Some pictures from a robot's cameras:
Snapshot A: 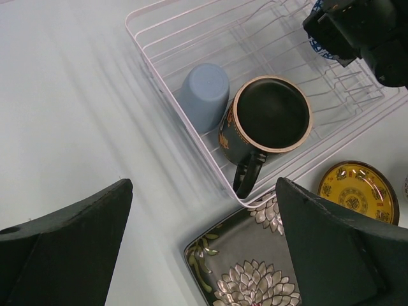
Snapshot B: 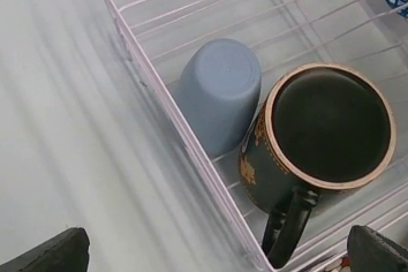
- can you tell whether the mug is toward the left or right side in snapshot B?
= right
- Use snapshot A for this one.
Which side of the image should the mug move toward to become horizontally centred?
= left
